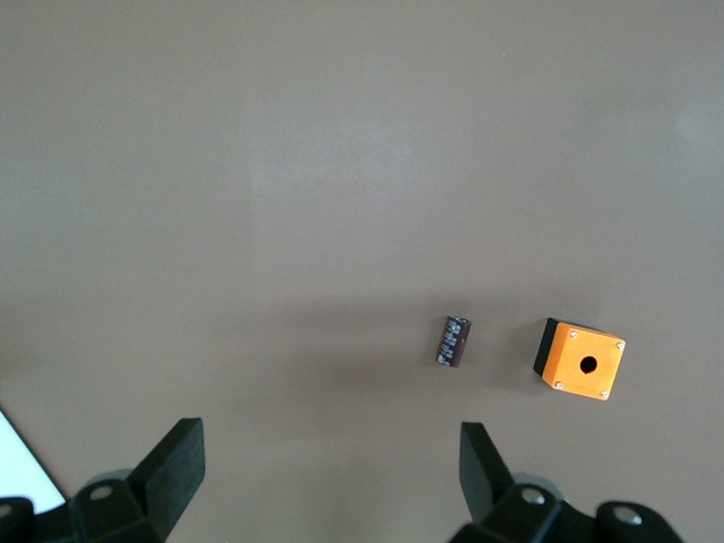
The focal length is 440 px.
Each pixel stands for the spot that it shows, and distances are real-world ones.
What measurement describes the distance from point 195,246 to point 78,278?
0.542ft

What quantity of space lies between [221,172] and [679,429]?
0.704 meters

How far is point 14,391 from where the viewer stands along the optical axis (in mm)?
599

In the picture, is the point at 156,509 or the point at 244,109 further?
the point at 244,109

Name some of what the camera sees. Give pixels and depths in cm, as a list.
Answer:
- orange box [580, 359]: 51.9 cm

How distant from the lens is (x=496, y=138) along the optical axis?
1.802 ft

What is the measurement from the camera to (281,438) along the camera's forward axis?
1.974 feet

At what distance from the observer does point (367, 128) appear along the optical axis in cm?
55.0

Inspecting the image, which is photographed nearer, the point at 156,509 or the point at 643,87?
the point at 156,509

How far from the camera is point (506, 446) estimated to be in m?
0.599

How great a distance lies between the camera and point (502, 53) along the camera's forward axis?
53.7 cm

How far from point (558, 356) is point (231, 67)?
53.7 centimetres

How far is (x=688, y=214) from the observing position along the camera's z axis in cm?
55.7

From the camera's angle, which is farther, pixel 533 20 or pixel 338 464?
pixel 338 464

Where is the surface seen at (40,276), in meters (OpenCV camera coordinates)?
(-0.433, 0.004, 0.578)

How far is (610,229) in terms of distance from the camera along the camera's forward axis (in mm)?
561

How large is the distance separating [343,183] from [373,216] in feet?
0.187

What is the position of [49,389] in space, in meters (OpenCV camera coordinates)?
(-0.435, 0.161, 0.597)
